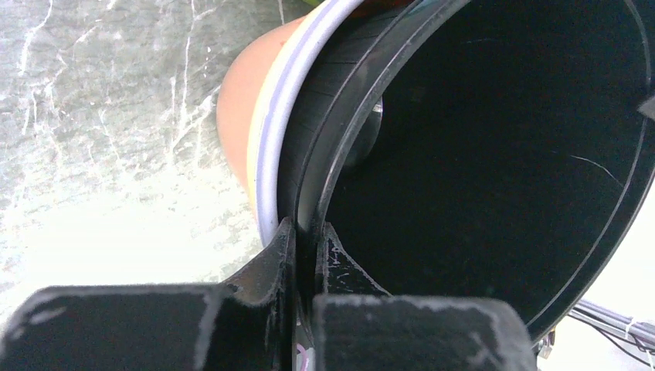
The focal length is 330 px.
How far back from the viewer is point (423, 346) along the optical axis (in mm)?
31

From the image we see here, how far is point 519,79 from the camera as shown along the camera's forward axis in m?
0.237

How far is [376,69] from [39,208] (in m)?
0.385

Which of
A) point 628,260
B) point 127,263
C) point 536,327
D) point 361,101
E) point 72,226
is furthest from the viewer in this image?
point 628,260

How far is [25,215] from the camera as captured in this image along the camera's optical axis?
0.330 meters

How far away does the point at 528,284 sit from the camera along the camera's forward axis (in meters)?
0.222

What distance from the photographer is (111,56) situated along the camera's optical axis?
1.137 feet

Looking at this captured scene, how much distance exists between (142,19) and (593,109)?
1.372 ft

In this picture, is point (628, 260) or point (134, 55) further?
point (628, 260)

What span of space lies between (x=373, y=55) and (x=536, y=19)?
0.506 ft

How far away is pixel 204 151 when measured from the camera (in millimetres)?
407

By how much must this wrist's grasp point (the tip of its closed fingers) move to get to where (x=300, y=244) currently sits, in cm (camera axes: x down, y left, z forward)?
(0.1, 0.3, -3.9)

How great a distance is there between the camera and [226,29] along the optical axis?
1.310 ft

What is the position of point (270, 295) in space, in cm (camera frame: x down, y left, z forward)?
(2.2, 1.2, 6.9)

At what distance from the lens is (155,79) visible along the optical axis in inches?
14.55

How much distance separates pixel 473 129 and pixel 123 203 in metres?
0.368

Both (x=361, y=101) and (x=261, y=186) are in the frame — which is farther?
(x=261, y=186)

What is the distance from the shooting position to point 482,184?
0.855 ft

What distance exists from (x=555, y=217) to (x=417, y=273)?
10.4cm

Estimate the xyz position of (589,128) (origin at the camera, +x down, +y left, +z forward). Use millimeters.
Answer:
(-39, -175, 219)

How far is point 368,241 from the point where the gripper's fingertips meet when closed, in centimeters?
11.5

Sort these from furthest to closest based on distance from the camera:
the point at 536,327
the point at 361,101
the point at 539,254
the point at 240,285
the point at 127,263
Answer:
1. the point at 127,263
2. the point at 539,254
3. the point at 536,327
4. the point at 361,101
5. the point at 240,285

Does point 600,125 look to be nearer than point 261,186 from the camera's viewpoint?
No

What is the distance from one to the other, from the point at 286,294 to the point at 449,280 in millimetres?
192

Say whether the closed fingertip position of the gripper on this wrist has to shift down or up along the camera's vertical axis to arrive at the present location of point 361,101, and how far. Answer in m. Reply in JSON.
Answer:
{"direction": "up", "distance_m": 0.046}

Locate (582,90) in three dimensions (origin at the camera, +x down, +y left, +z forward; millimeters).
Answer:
(-63, -166, 214)

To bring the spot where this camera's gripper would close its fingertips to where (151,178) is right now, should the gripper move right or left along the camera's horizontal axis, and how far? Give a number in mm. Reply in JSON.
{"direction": "left", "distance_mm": 196}
